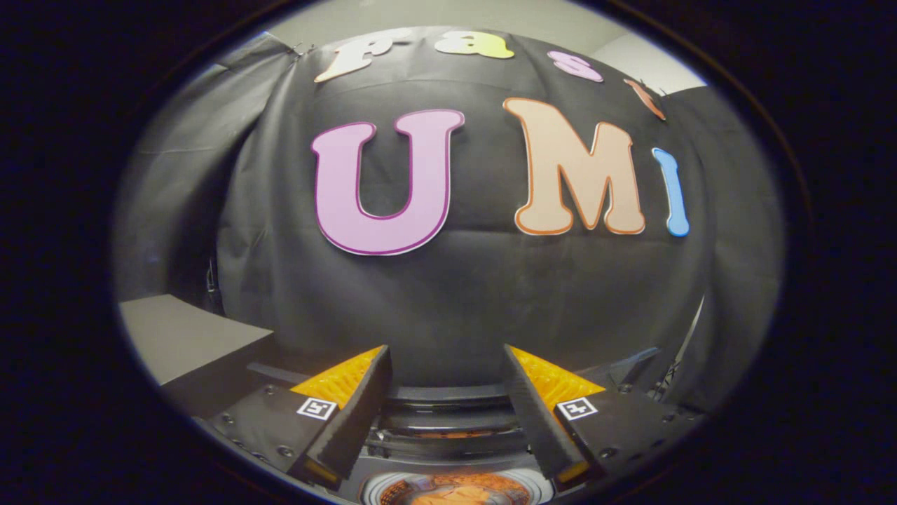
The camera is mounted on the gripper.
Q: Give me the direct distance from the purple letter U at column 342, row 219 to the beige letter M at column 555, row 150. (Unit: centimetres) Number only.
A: 39.0
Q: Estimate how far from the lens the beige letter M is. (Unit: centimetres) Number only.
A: 31.6
